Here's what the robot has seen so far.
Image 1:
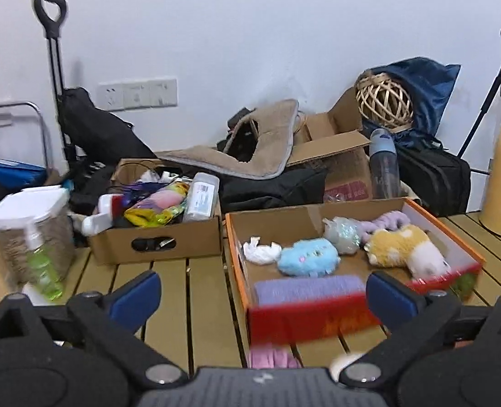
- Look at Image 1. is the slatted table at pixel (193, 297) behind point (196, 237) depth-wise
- no
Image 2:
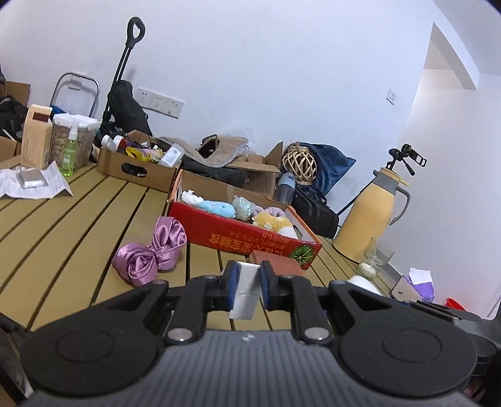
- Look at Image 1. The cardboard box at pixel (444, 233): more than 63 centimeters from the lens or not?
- no
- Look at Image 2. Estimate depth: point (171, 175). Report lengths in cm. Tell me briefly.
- The camera sees point (171, 175) at a depth of 56.8 centimeters.
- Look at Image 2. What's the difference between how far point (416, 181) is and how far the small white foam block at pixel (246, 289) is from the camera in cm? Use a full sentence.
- The camera's distance to point (416, 181) is greater than its distance to the small white foam block at pixel (246, 289) by 191.4 centimeters.
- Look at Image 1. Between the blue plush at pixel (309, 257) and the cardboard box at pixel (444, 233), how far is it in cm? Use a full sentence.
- Measured point to point, the cardboard box at pixel (444, 233) and the blue plush at pixel (309, 257) are 21.5 centimeters apart.
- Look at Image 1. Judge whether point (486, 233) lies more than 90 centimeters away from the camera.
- no
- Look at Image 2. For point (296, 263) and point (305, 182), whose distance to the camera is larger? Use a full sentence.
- Of point (296, 263) and point (305, 182), the one sitting further away is point (305, 182).
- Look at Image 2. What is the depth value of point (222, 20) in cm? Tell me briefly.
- The image puts point (222, 20) at a depth of 89.1 centimeters.
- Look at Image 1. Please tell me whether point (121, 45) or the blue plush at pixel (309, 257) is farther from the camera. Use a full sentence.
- Between the blue plush at pixel (309, 257) and point (121, 45), the one that lies farther from the camera is point (121, 45).
